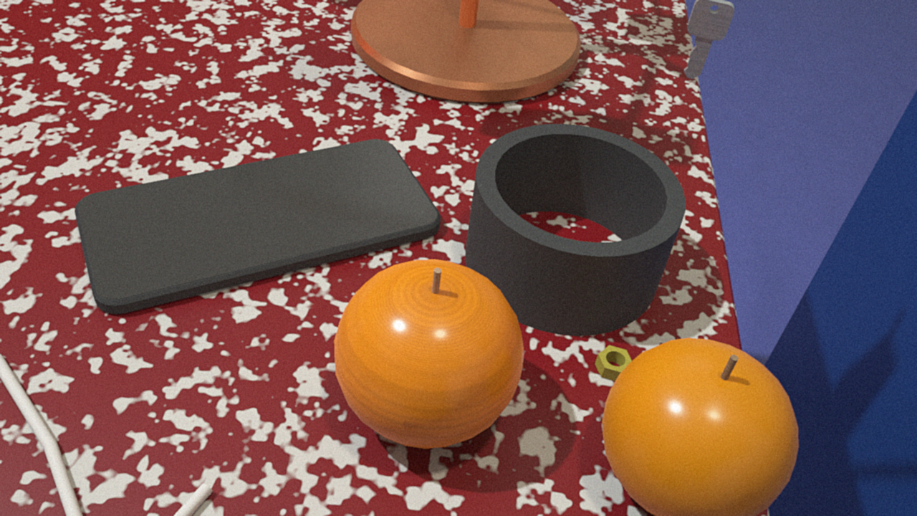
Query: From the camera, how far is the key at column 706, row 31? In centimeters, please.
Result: 38.4 centimetres
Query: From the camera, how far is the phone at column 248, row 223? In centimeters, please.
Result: 37.7 centimetres
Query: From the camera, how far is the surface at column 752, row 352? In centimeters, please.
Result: 155.6 centimetres
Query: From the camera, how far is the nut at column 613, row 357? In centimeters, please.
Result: 34.5 centimetres
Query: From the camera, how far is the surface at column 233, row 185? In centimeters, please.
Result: 39.5 centimetres
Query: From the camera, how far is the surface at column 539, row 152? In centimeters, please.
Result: 38.8 centimetres
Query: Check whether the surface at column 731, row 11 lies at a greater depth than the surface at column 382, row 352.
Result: yes
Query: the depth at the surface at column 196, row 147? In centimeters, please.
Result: 42.7 centimetres
